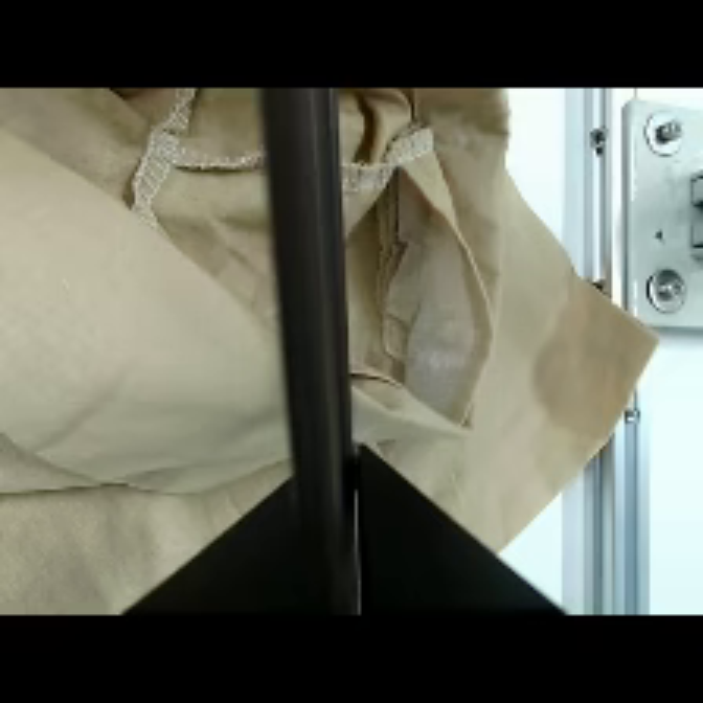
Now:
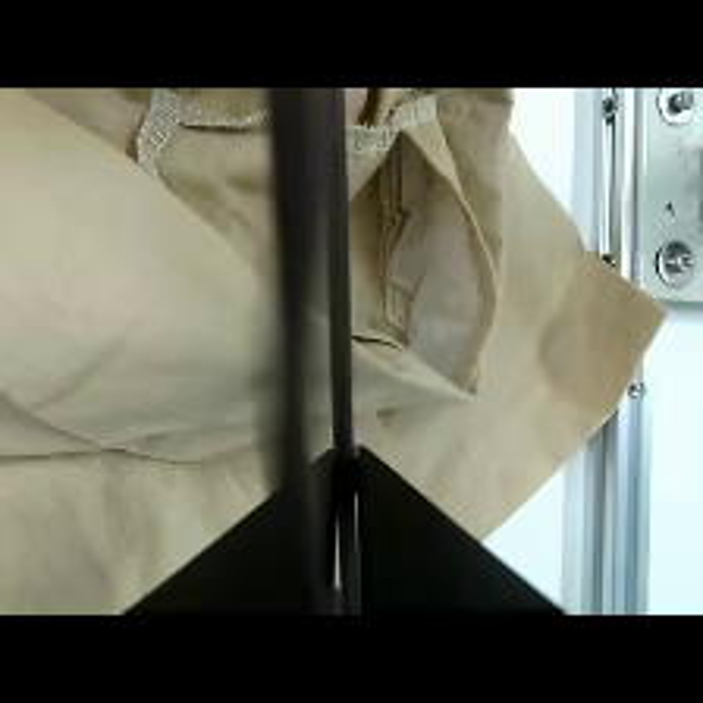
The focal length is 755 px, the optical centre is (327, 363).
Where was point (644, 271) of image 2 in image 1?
[636, 297]
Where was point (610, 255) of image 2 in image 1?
[601, 283]
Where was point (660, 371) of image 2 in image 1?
[654, 395]
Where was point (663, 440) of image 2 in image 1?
[659, 463]
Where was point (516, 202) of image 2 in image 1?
[508, 233]
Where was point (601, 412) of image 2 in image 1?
[596, 437]
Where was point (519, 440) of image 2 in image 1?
[516, 467]
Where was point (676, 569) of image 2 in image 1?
[675, 591]
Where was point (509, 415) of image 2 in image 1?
[507, 442]
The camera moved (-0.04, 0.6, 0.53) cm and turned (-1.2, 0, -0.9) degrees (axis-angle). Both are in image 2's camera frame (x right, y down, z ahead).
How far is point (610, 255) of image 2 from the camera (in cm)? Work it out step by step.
Match in image 1: (601, 283)
Lens distortion: small
Without the rotation = (601, 283) rotated by (1.2, 0, 0.9) degrees = (603, 271)
Parallax in y = 271 - 255 = 16 px
Pixels from centre = 271 - 363 = -92 px
Depth = (focal length * move down - pixels from centre * move ahead) / parallax = (755 * 0.6 - (-92) * 0.53) / 16 = (453 - (-48.76)) / 16 = 501.76 / 16 = 31.4 cm
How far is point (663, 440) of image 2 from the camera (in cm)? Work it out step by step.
Match in image 1: (659, 463)
Lens distortion: small
Without the rotation = (659, 463) rotated by (1.2, 0, 0.9) degrees = (657, 452)
Parallax in y = 452 - 440 = 12 px
Pixels from centre = 452 - 363 = 89 px
Depth = (focal length * move down - pixels from centre * move ahead) / parallax = (755 * 0.6 - 89 * 0.53) / 12 = (453 - 47.17) / 12 = 405.83 / 12 = 33.8 cm
